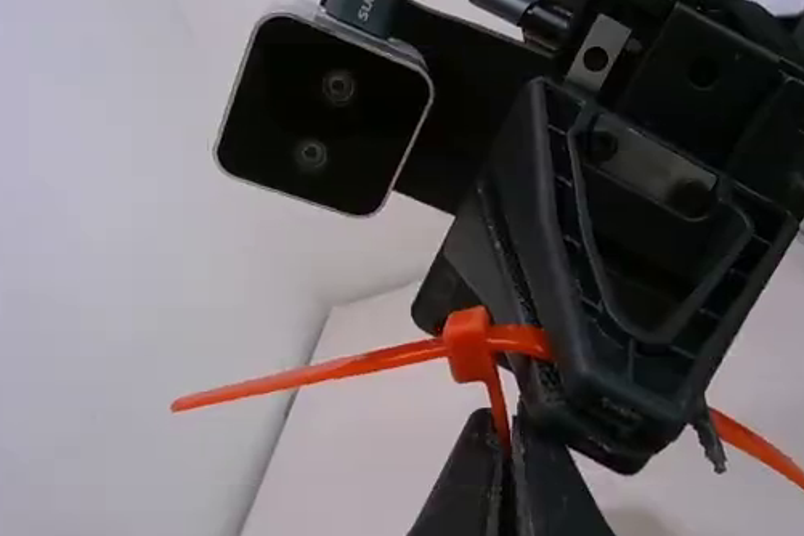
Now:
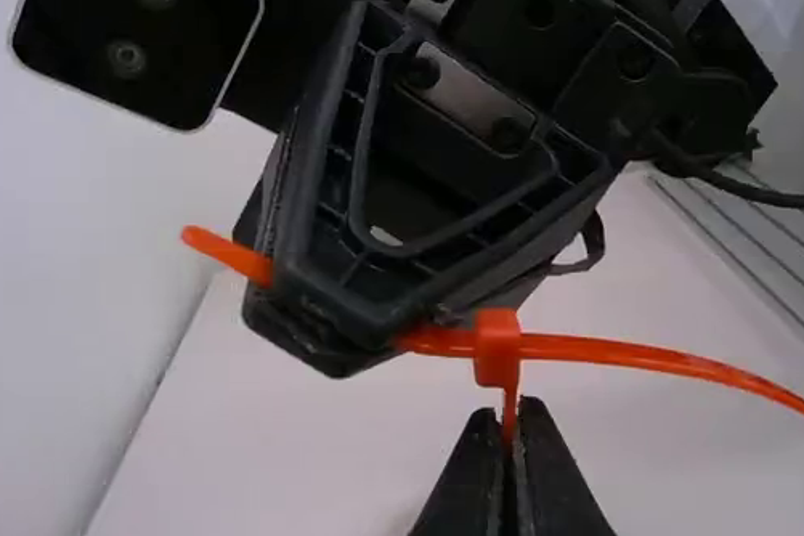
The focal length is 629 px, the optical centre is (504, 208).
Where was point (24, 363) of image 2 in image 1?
[181, 388]
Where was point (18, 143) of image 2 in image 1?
[168, 193]
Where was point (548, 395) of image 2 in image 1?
hidden
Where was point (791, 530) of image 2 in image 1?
out of view
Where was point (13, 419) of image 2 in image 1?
[174, 438]
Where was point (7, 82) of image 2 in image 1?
[158, 140]
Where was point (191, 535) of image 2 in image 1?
out of view
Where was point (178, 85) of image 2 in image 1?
moved
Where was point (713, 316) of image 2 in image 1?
out of view
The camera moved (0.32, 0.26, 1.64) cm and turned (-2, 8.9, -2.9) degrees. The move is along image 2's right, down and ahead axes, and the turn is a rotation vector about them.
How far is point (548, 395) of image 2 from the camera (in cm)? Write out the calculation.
In image 1: hidden, so can't triangulate
Depth ≈ 58.2 cm
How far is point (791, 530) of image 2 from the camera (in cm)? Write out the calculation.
In image 1: out of view, so can't triangulate
Depth ≈ 42.1 cm
